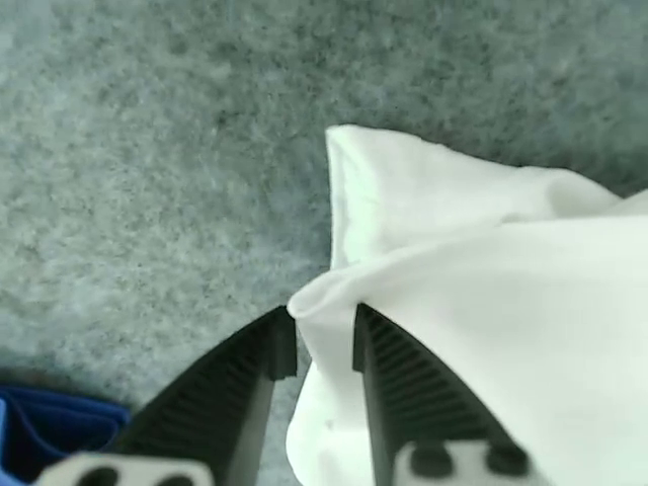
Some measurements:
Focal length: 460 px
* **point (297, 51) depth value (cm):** 11.6
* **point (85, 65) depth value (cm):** 11.6
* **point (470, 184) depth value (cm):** 12.2
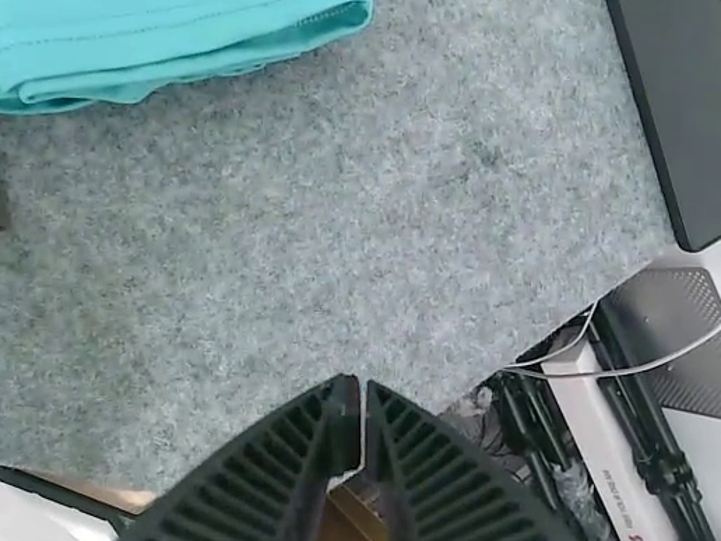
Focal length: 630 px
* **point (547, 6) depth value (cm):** 33.5
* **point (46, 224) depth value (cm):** 25.3
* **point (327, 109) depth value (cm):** 29.3
